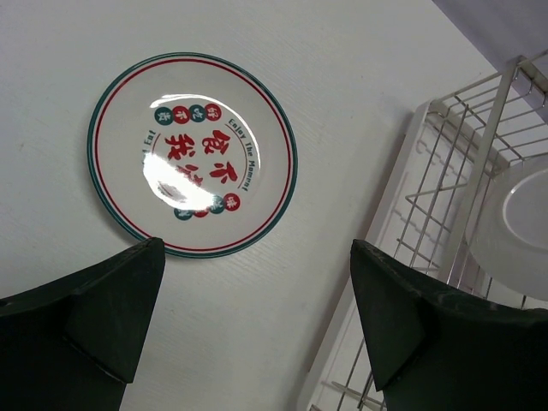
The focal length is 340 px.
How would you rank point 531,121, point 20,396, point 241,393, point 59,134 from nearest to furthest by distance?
point 20,396 < point 59,134 < point 241,393 < point 531,121

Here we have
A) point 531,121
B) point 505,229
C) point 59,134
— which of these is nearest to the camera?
point 59,134

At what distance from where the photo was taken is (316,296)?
383 mm

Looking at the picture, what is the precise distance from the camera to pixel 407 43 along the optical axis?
1.571ft

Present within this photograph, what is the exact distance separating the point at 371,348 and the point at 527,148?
0.621 metres

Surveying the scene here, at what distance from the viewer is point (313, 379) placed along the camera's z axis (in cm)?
34.1

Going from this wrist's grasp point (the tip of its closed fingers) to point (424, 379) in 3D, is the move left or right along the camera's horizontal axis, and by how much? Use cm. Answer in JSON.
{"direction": "right", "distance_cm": 4.2}

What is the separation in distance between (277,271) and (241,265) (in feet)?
0.141

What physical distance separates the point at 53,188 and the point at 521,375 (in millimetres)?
335

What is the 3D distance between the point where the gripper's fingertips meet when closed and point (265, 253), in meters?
0.218

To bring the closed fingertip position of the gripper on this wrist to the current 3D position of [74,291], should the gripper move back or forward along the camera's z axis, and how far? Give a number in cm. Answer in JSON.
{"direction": "back", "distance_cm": 6.4}

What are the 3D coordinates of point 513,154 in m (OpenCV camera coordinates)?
(0.403, -0.089, 0.545)

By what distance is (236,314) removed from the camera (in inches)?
13.61

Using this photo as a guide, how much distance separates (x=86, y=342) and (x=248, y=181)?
275 millimetres

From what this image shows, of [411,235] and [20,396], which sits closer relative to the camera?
[20,396]

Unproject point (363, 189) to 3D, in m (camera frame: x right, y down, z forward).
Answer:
(0.121, -0.024, 0.422)

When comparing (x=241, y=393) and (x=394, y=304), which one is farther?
(x=241, y=393)

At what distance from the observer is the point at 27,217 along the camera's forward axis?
0.284 metres

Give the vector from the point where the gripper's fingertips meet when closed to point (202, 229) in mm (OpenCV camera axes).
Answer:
(-58, 3, 178)

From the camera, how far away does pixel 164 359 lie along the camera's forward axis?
315 mm

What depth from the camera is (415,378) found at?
8.3 centimetres

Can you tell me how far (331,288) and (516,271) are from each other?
0.194m

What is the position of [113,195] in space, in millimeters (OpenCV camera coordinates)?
(-137, -12, 297)

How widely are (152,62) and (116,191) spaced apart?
125 millimetres

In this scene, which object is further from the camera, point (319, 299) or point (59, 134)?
point (319, 299)

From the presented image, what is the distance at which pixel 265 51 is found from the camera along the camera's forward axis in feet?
1.273

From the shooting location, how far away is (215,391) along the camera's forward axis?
0.330 m
